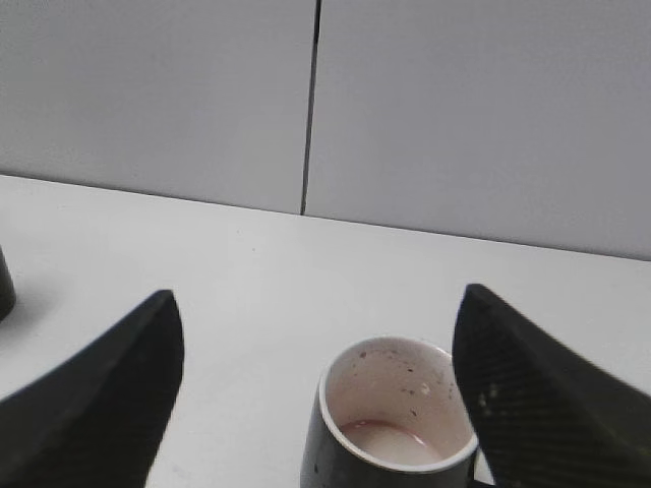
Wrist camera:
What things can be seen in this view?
A dark cup with a pale pinkish inside, two dark gripper fingers, part of a dark object at the left edge, a white table and grey panels behind it.
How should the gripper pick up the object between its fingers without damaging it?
Grip its sides gently and keep it upright.
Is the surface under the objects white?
Yes, it is white.
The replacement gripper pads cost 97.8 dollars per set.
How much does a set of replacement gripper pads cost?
A set of replacement gripper pads costs 97.8 dollars.
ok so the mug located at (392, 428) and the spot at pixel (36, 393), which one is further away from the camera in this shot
mug located at (392, 428)
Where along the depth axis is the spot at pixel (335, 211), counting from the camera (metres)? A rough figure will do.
0.52
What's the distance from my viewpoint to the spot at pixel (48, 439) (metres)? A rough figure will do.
0.07
